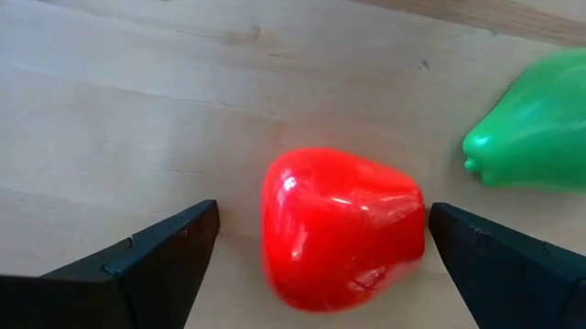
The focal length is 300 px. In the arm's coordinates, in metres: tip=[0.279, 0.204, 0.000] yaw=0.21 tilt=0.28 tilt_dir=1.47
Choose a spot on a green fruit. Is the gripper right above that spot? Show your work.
Green fruit: at (540, 123)
Where the gripper would land: (322, 218)
Gap right in the picture ≈ 0.060 m
Gap up in the picture ≈ 0.033 m
Picture right, in the arm's axes = (cos(yaw), sin(yaw)) = (cos(0.21), sin(0.21)) = (0.978, 0.208)
Picture up, in the arm's axes = (-sin(yaw), cos(yaw)) = (-0.208, 0.978)
Move = gap right × picture right + gap up × picture up = 0.060 × (0.978, 0.208) + 0.033 × (-0.208, 0.978) = (0.052, 0.045) m
New position = tip + move = (0.279, 0.204) + (0.052, 0.045) = (0.331, 0.249) m
Length of the move = √(0.052² + 0.045²) = 0.069 m
Lined up (within 0.02 m)? 0.069 ≥ 0.02, so no
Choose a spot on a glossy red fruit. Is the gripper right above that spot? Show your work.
Glossy red fruit: at (343, 228)
Where the gripper would land: (322, 218)
Gap right in the picture ≈ 0.002 m
Gap up in the picture ≈ 0.004 m
Picture right, in the arm's axes = (cos(yaw), sin(yaw)) = (cos(0.21), sin(0.21)) = (0.978, 0.208)
Picture up, in the arm's axes = (-sin(yaw), cos(yaw)) = (-0.208, 0.978)
Move = gap right × picture right + gap up × picture up = 0.002 × (0.978, 0.208) + 0.004 × (-0.208, 0.978) = (0.001, 0.004) m
New position = tip + move = (0.279, 0.204) + (0.001, 0.004) = (0.280, 0.208) m
Length of the move = √(0.001² + 0.004²) = 0.004 m
Lined up (within 0.02 m)? 0.004 < 0.02, so yes
